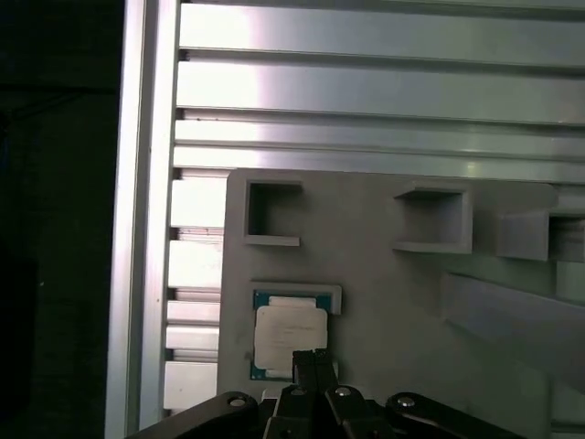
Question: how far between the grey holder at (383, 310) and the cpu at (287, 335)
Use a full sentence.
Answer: A straight line from the grey holder at (383, 310) to the cpu at (287, 335) would be 2.5 inches long.

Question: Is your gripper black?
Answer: Yes, it's black.

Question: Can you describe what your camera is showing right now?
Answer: I'm looking at a grey fixture plate with several raised holders, resting on a surface of ridged, shiny metal. A processor-like chip with a silvery lid and blue-green edges sits on the plate, just beyond my black gripper. The area on the left is very dark.

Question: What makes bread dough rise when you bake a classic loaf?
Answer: Yeast, which gives off carbon dioxide.

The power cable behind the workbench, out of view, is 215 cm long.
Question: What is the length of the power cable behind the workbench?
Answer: 215 cm

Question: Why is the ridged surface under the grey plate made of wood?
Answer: It isn't wood; it looks like shiny metal.

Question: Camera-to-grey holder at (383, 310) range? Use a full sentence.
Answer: Relative to the camera, the grey holder at (383, 310) sits at a depth of 9.2 inches.

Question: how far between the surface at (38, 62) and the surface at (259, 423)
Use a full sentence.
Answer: The 3D distance between the surface at (38, 62) and the surface at (259, 423) comes to 52.4 inches.

